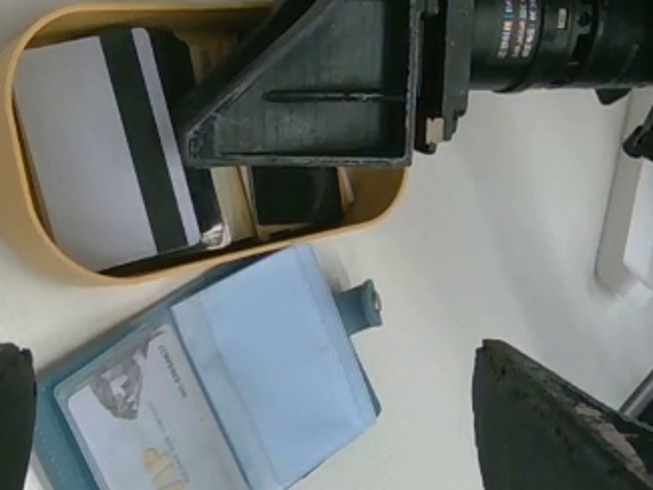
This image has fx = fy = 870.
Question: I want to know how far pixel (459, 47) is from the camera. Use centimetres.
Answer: ~30.9 cm

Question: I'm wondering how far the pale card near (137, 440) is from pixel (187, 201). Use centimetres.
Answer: ~9.6 cm

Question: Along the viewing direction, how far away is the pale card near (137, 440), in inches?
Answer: ~13.2 in

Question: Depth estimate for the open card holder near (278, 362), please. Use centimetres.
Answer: ~38.5 cm

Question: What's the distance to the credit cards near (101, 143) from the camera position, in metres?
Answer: ~0.324 m

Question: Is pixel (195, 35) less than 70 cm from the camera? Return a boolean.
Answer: True

